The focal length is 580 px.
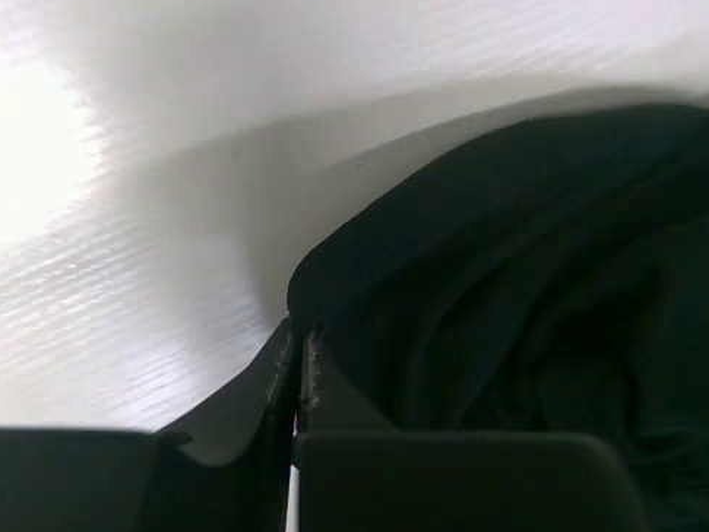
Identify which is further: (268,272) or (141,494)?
(268,272)

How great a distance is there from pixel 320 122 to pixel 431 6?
0.04 m

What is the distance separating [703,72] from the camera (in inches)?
7.69

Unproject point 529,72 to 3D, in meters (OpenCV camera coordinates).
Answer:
(0.053, -0.059, 0.177)

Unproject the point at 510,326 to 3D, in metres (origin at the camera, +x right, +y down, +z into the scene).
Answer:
(0.053, 0.021, 0.200)

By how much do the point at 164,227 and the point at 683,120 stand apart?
0.17 meters

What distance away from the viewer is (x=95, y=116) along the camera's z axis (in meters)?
0.14

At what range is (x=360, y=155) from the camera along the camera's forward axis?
0.17 meters

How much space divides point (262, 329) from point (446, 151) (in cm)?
8.1

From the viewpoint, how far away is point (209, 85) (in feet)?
0.49

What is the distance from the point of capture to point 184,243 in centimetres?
16.6

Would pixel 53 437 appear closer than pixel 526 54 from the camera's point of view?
Yes

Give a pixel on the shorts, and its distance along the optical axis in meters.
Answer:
(559, 287), 0.209 meters

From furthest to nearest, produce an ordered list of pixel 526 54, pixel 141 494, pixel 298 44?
pixel 526 54 → pixel 298 44 → pixel 141 494

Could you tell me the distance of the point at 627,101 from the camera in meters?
0.19

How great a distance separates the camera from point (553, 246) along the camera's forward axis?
0.646 ft

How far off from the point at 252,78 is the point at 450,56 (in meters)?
0.06

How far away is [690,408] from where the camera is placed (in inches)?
9.35
